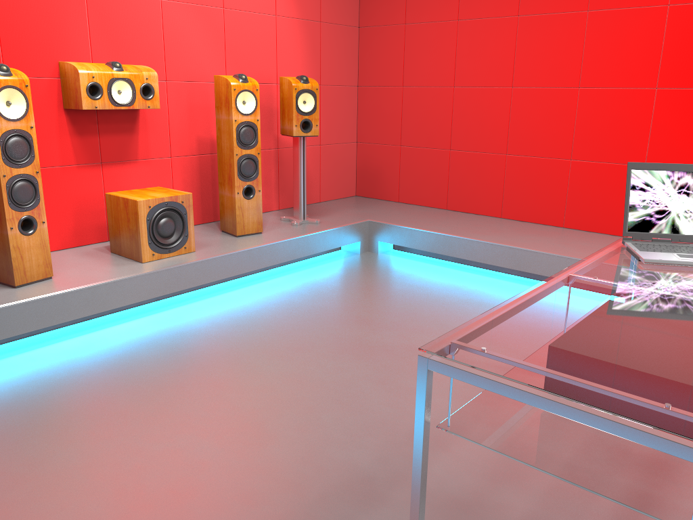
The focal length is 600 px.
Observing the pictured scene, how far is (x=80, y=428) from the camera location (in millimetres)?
2189

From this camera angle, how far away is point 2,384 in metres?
2.51

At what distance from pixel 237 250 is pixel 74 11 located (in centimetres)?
165

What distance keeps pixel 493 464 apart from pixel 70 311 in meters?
2.10

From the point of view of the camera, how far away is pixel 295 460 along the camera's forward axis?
6.64ft

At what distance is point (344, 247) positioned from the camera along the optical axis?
15.5ft

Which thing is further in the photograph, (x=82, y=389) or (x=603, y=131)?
(x=603, y=131)

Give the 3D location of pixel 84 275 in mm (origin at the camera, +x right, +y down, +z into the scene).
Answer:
(-1375, 83, 3148)

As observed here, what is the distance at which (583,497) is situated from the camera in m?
1.86

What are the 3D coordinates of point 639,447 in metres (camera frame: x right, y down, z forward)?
(0.62, 0.40, 1.27)

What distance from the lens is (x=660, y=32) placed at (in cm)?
380

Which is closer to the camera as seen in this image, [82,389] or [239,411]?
[239,411]

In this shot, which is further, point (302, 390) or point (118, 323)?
point (118, 323)

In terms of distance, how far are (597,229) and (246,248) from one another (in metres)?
2.49

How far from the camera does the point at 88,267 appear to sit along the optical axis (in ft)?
10.8

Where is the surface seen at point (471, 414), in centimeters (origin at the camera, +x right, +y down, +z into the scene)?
(29, 36, 140)

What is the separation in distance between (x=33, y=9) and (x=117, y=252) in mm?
1396

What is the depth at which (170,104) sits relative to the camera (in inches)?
158

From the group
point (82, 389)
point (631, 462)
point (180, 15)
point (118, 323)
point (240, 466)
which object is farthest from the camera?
point (180, 15)

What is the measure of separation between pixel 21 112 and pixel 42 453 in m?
1.65

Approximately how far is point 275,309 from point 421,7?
293cm

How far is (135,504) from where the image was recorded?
1797mm

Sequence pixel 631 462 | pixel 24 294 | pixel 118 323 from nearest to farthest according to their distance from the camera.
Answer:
1. pixel 631 462
2. pixel 24 294
3. pixel 118 323
